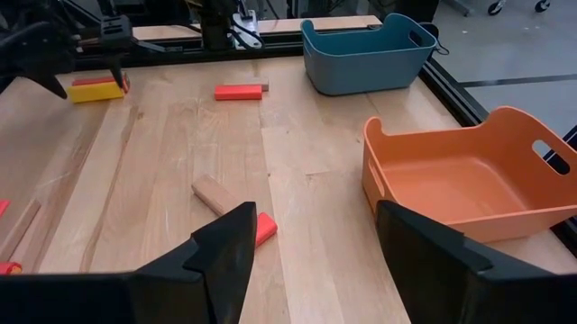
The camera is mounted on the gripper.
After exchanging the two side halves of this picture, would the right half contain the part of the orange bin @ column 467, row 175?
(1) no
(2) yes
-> 1
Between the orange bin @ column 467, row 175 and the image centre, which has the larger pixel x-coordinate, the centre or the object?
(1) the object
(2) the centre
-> 1
